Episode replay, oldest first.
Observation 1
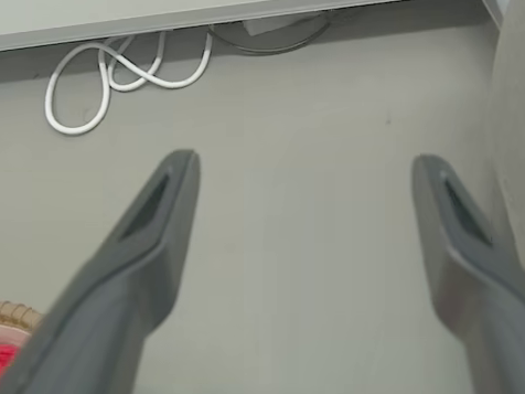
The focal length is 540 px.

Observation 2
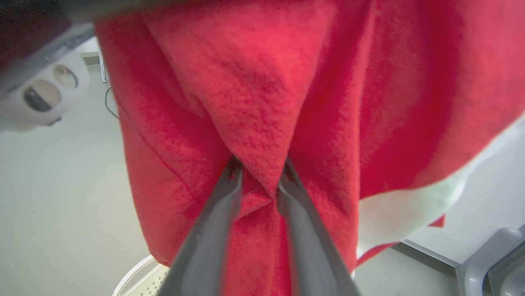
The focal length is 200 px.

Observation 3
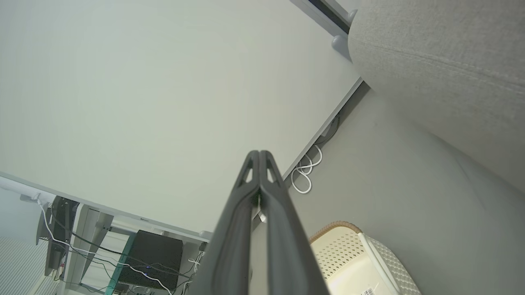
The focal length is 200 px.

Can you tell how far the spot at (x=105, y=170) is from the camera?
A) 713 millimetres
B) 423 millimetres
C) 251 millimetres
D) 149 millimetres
A) 713 millimetres
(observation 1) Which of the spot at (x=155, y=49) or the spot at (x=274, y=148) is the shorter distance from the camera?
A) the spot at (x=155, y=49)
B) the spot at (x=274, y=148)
B) the spot at (x=274, y=148)
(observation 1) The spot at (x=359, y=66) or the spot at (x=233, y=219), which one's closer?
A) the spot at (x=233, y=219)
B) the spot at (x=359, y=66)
A) the spot at (x=233, y=219)
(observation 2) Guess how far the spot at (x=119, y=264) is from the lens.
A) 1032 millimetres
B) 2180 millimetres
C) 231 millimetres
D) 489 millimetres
D) 489 millimetres
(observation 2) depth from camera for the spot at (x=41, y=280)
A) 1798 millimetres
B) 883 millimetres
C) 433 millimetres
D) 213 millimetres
C) 433 millimetres
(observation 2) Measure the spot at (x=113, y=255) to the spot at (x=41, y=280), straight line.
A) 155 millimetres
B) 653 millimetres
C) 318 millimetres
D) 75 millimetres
A) 155 millimetres
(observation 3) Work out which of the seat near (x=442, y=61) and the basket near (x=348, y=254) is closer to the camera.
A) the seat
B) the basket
A) the seat
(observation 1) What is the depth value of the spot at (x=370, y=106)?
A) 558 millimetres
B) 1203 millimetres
A) 558 millimetres
